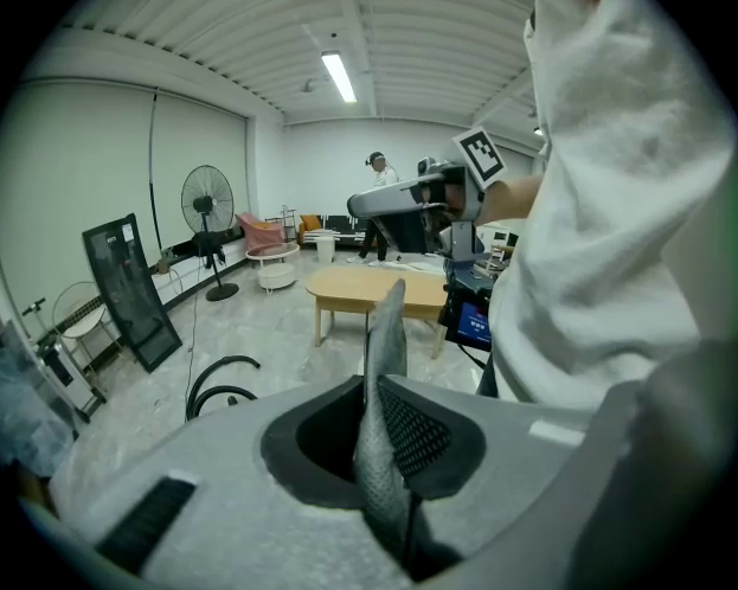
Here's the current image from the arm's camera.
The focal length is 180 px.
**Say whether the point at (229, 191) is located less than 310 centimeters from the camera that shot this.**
Yes.

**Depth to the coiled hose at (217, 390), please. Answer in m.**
0.67 meters.

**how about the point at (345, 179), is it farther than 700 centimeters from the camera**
No.

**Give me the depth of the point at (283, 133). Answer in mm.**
2780 millimeters.

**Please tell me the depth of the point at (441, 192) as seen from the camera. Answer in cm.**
17 centimeters.

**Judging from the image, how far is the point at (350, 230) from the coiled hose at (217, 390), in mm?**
3479 millimeters.

